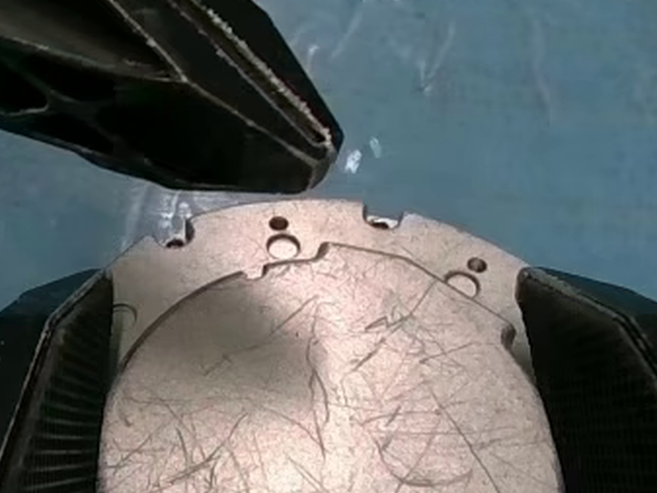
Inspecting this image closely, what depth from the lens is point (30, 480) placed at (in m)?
0.062

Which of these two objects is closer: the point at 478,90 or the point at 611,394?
the point at 611,394

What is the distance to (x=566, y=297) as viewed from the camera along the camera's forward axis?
9.0cm

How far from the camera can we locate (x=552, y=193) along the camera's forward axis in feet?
0.587

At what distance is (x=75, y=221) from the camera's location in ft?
0.517

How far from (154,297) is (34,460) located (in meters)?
0.037

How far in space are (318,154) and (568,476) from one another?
0.145 ft

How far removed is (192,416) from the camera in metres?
0.083

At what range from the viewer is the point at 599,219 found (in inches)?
6.92

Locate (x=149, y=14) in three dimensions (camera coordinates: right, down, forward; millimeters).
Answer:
(-17, -23, 72)

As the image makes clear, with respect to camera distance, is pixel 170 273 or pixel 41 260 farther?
pixel 41 260

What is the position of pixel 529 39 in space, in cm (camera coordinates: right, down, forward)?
(5.4, -5.6, 21.5)

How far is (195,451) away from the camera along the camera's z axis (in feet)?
0.265

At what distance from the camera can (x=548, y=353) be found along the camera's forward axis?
0.307 feet

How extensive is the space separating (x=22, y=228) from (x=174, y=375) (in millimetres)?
84

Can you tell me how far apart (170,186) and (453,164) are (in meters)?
0.112

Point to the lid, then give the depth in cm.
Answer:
(326, 484), 8.0 cm

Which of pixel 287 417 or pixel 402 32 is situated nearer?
pixel 287 417
